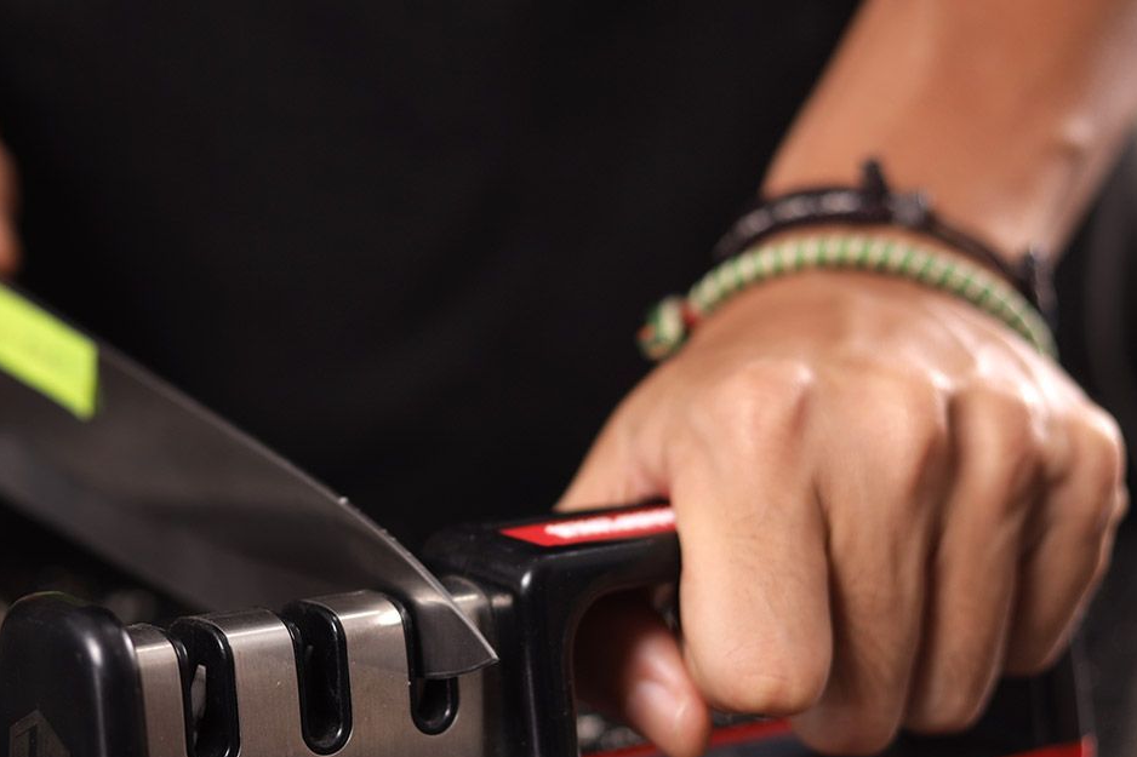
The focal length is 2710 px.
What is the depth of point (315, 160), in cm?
71.6
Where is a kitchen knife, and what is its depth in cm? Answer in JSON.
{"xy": [149, 464], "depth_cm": 52.8}
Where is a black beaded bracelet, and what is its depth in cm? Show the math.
Position in the image: (884, 213)
Edge pixels: (760, 202), (1051, 268)
Apparent span = √((1051 − 760)² + (268 − 202)²) = 298 px
True span ≈ 5.7 cm
Depth = focal length × true span / apparent span = 2710 × 5.7 / 298 = 51.8 cm
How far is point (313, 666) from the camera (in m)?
0.41
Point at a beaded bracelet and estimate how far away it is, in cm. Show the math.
Position in the image: (855, 258)
Edge pixels: (651, 309), (1033, 305)
Apparent span = √((1033 − 651)² + (309 − 305)²) = 382 px
True span ≈ 7.2 cm
Depth = focal length × true span / apparent span = 2710 × 7.2 / 382 = 51.1 cm
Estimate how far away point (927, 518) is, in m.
0.46
